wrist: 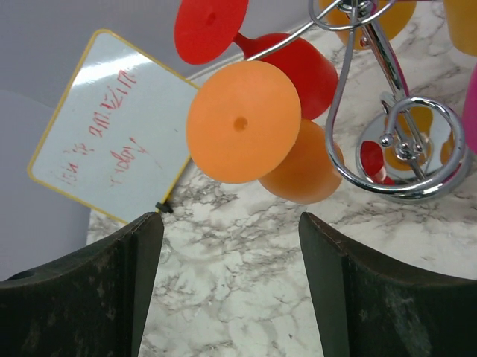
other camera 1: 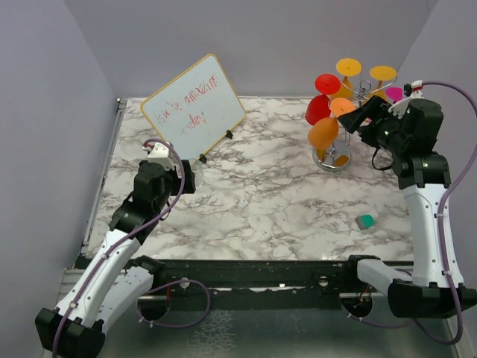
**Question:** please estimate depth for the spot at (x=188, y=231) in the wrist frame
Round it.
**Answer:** roughly 64 cm

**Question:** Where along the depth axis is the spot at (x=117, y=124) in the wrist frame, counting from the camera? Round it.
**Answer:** roughly 61 cm

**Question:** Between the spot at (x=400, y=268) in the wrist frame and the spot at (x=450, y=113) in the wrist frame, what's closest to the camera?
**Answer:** the spot at (x=400, y=268) in the wrist frame

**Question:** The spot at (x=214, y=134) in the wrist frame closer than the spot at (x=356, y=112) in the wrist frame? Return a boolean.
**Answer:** true

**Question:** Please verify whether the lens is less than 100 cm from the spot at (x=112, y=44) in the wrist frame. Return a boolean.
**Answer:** true

